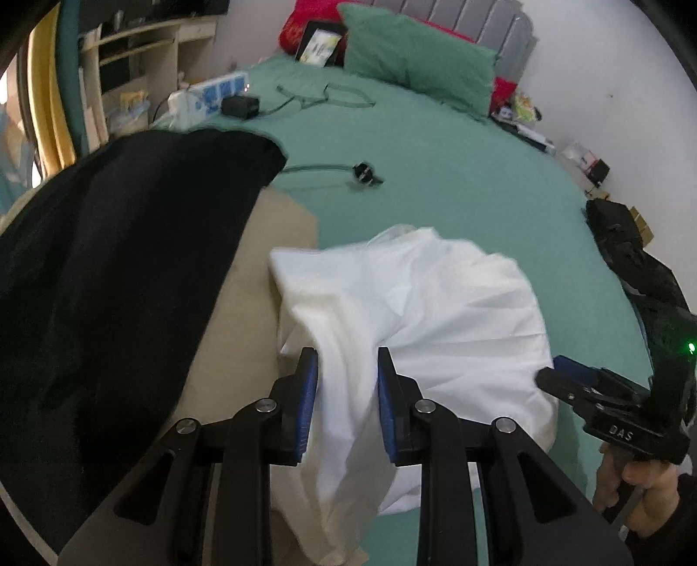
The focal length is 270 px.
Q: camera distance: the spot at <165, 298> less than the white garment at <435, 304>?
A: Yep.
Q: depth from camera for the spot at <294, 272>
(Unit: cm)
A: 14.9
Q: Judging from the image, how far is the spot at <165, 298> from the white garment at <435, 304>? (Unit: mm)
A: 155
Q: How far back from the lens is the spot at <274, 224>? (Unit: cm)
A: 17.7
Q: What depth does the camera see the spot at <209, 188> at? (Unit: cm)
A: 13.9
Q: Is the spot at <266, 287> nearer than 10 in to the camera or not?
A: Yep.
